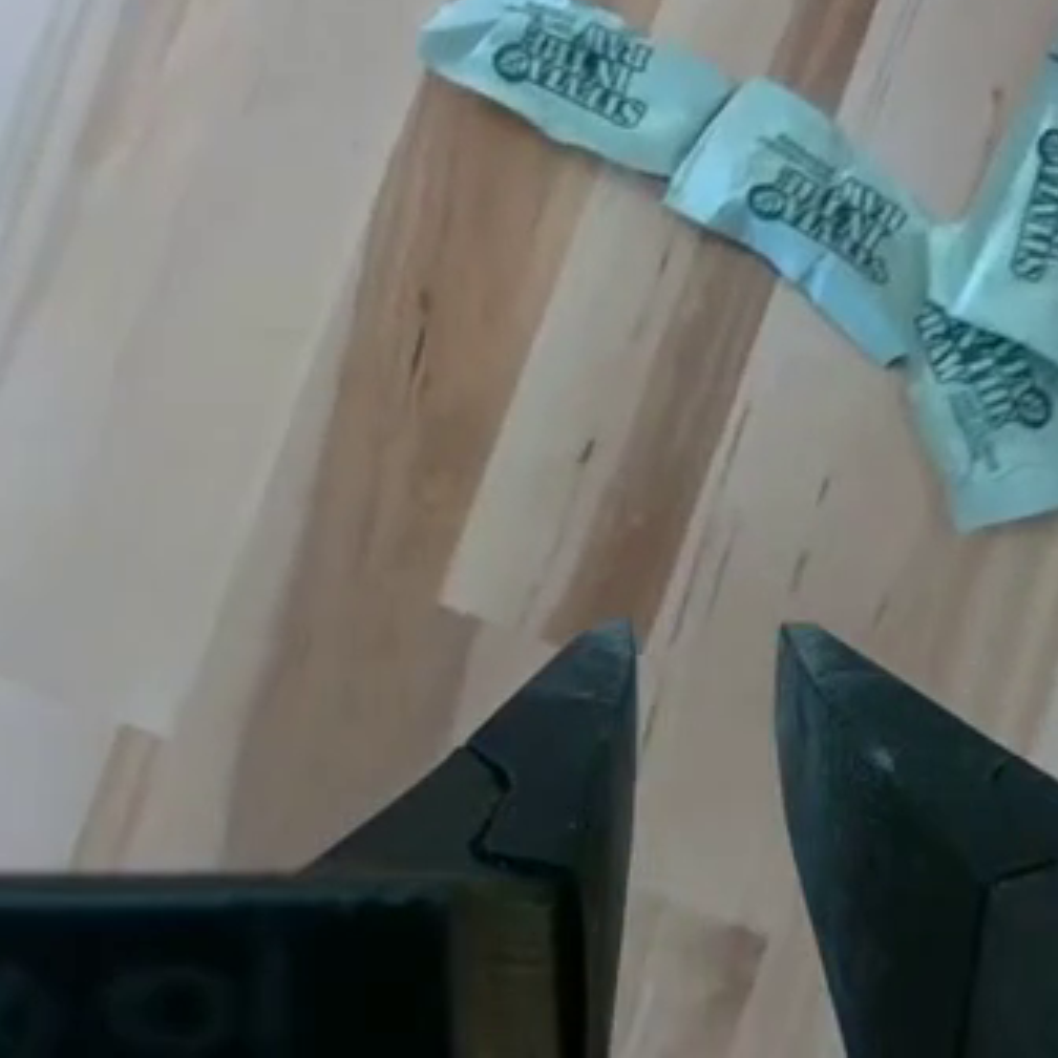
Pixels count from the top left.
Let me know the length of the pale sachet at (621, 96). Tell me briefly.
Estimated 6.1 cm.
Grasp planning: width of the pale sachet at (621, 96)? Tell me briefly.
Close to 3.0 cm.
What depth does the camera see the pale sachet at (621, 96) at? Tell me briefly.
21.7 cm from the camera.
